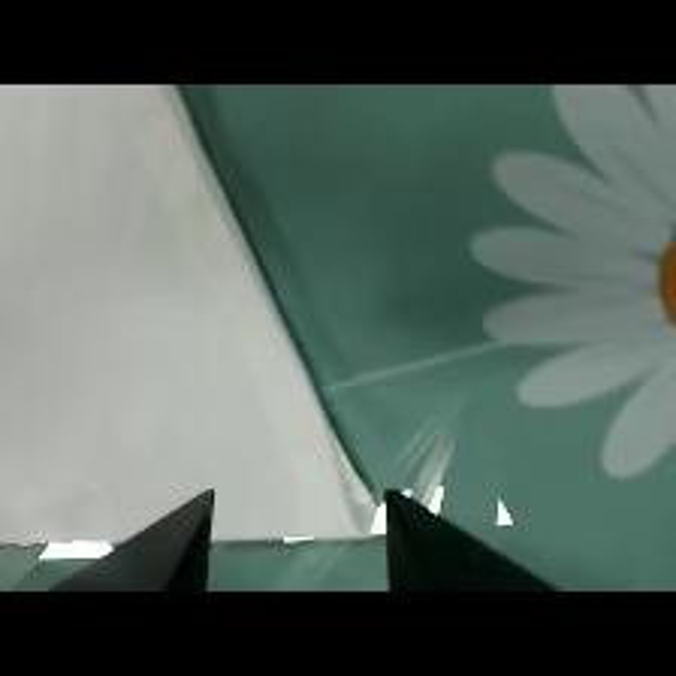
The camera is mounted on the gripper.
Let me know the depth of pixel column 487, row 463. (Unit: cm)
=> approximately 21.7 cm
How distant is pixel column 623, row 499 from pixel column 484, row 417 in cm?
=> approximately 4.4 cm
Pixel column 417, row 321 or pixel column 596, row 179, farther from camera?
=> pixel column 417, row 321
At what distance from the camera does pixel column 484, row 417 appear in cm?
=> approximately 20.9 cm
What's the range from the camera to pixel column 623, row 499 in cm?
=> approximately 19.7 cm
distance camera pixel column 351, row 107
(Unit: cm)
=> approximately 18.4 cm
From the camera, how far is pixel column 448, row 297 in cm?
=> approximately 19.6 cm
